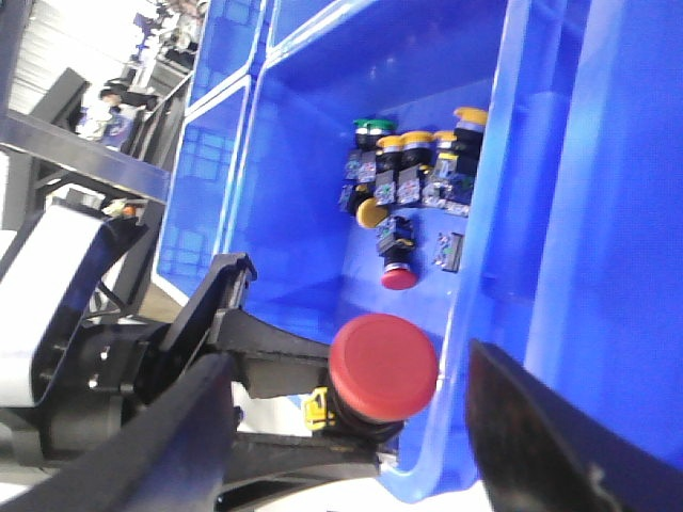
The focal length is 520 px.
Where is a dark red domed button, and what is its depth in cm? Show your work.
Pixel: (382, 360)
Edges: (330, 367), (437, 367)
Apparent size = 437 - 330 = 107 px
Real size ≈ 3.6 cm
Distance from the camera = focal length × real size / apparent size = 520 × 3.6 / 107 = 17.5 cm
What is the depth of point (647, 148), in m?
0.218
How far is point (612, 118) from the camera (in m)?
0.214
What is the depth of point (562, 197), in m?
0.226
